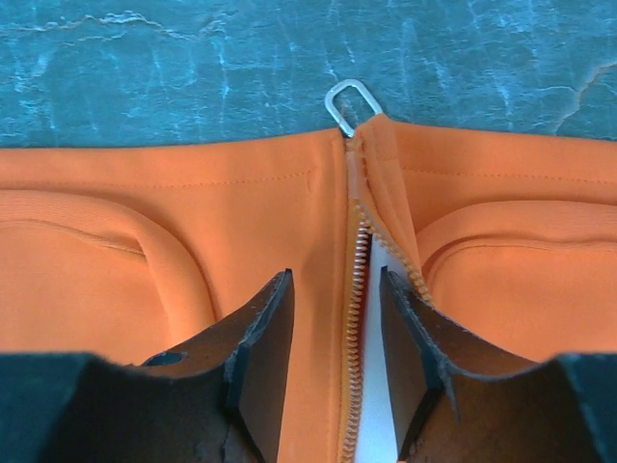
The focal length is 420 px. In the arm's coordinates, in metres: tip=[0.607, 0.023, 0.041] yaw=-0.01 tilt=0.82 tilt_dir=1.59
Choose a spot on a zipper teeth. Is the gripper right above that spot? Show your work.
Zipper teeth: at (362, 241)
Where the gripper would land: (338, 273)
Error right in the picture: about 0.009 m
Error up in the picture: about 0.012 m
Picture right, in the arm's axes = (cos(yaw), sin(yaw)) = (cos(-0.01), sin(-0.01)) = (1.000, -0.010)
Picture up, in the arm's axes = (-sin(yaw), cos(yaw)) = (0.010, 1.000)
Move = error right * picture right + error up * picture up = 0.009 * (1.000, -0.010) + 0.012 * (0.010, 1.000) = (0.009, 0.012) m
Goal = tip + move = (0.607, 0.023) + (0.009, 0.012) = (0.616, 0.035) m
Length of the move = sqrt(0.009^2 + 0.012^2) = 0.015 m
Lined up (within 0.02 m)? 0.015 < 0.02, so yes
